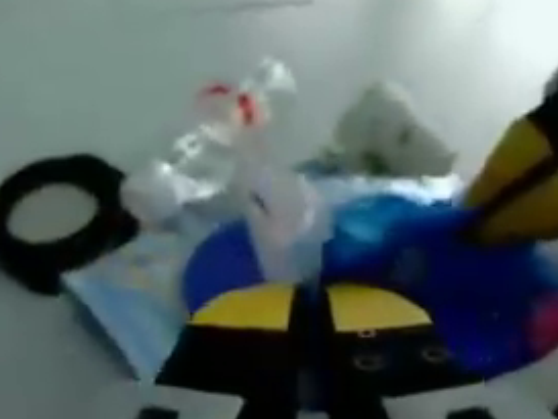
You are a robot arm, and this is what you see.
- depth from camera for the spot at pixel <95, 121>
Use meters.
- 0.335 m
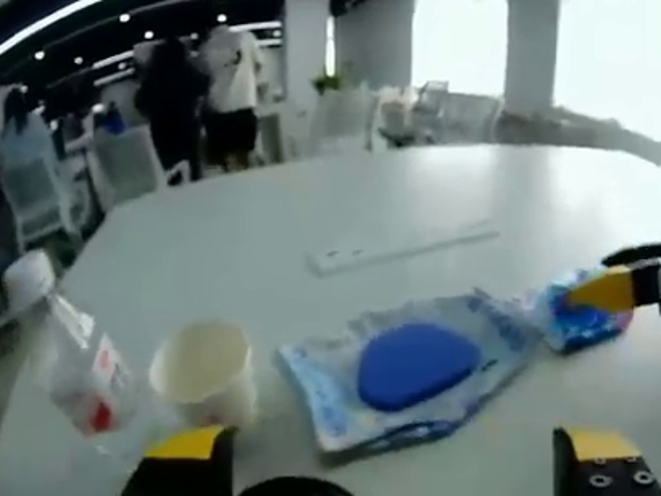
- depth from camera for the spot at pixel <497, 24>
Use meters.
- 2.488 m
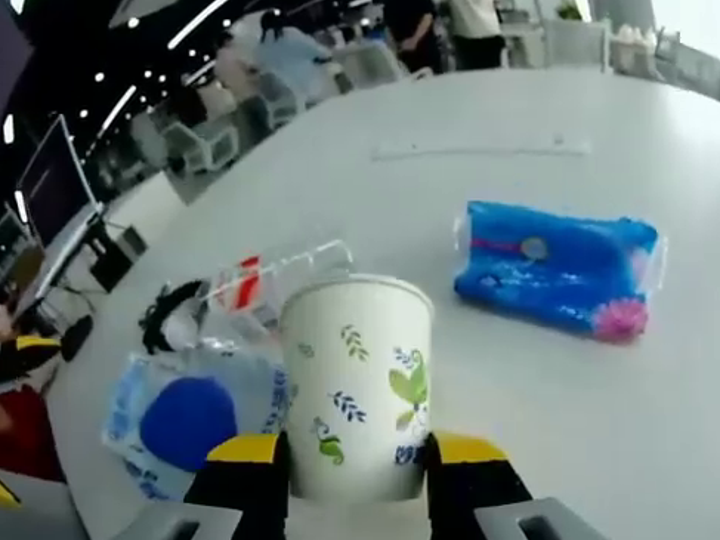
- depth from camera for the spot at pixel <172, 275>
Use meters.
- 0.392 m
